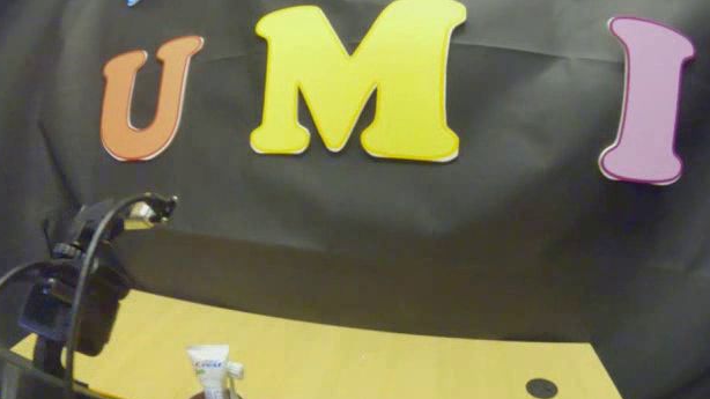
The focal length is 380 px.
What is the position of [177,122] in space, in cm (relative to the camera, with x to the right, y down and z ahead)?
(-34.6, -18.3, 65.4)

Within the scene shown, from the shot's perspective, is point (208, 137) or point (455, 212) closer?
point (455, 212)

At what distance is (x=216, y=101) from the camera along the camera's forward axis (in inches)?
24.73

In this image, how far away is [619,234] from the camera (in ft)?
1.528

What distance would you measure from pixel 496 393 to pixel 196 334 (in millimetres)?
528

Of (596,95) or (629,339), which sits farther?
(629,339)

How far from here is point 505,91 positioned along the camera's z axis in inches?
19.34

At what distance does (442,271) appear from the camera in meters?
0.565

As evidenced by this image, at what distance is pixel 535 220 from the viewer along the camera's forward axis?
0.504 m

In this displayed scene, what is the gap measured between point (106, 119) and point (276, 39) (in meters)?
0.464

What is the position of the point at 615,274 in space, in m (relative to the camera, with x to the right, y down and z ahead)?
(0.421, 0.123, 0.482)

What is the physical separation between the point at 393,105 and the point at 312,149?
0.151m

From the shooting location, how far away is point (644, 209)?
1.452 feet

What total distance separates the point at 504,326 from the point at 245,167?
549mm

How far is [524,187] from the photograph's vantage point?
0.498 m

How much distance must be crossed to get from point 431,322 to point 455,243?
17.1cm

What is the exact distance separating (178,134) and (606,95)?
72.9 centimetres

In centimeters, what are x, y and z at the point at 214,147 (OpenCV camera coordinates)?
(-25.5, -11.4, 63.7)

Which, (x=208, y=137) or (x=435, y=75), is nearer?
(x=435, y=75)

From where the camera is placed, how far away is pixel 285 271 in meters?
0.632

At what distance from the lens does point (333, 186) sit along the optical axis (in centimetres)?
59.2
